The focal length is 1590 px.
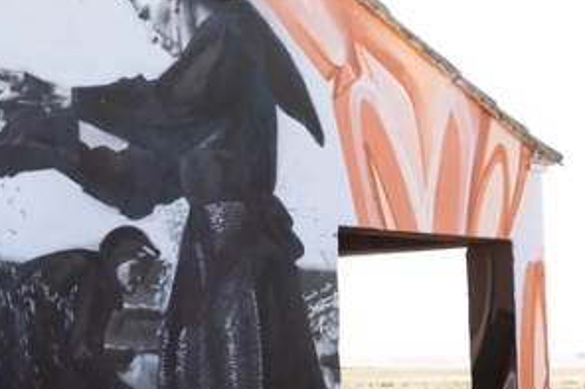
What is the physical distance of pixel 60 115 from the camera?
450 inches

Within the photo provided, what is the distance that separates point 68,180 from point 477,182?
5251 millimetres

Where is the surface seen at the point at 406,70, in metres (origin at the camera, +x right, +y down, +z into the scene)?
(1.03, -1.13, 14.76)

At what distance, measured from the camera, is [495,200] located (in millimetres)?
15621

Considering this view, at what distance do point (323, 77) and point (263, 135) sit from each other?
1.01 metres

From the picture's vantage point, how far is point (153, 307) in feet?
39.0

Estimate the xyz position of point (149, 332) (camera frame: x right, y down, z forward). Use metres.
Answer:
(-1.06, 1.03, 11.79)

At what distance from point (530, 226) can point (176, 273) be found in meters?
5.09

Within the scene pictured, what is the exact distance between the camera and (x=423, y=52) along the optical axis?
586 inches

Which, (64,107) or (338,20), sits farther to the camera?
(338,20)

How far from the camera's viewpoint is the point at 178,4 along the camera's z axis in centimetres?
1257

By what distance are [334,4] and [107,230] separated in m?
3.56

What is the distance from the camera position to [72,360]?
1125 cm

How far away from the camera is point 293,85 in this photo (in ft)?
44.1

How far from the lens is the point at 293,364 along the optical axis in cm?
1303

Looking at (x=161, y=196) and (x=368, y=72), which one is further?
(x=368, y=72)

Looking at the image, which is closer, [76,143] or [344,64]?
[76,143]

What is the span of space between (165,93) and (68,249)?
5.45 feet

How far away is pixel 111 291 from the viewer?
38.0 feet

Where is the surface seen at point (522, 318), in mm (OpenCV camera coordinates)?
(2218, 1207, 15604)

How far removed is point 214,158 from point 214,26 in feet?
3.57
